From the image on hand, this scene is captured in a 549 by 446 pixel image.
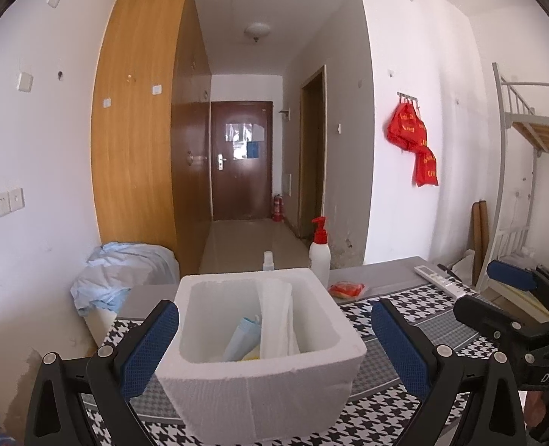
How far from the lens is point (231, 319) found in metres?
0.296

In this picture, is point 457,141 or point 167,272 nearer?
point 167,272

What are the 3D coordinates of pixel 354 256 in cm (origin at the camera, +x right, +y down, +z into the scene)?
(60.4, 25.3, 168.8)

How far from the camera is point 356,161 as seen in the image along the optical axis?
1.588 meters

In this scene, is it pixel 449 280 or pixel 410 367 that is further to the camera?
pixel 449 280

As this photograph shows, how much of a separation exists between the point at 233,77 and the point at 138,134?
2880 mm

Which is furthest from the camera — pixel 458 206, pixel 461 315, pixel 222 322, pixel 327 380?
pixel 458 206

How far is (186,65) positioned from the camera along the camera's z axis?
4.565 feet

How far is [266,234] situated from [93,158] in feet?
8.080

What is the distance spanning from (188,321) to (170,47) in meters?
1.552

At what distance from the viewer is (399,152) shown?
54.36 inches

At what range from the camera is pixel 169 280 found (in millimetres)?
1236

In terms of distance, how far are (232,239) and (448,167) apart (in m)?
2.632

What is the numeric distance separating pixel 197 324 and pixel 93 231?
4.711 ft

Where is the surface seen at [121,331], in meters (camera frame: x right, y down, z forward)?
(-0.310, 0.215, 0.360)

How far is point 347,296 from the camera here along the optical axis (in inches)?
19.53

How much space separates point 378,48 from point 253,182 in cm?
295.7

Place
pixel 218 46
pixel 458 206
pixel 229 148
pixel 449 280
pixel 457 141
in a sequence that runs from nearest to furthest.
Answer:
pixel 449 280 → pixel 457 141 → pixel 458 206 → pixel 218 46 → pixel 229 148

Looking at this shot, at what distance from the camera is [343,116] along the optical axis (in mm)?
1691

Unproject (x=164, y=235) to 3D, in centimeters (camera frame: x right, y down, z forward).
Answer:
(-69.3, 7.6, 135.9)

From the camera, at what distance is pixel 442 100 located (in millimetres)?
1330

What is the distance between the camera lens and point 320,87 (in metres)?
2.217

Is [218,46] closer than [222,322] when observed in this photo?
No
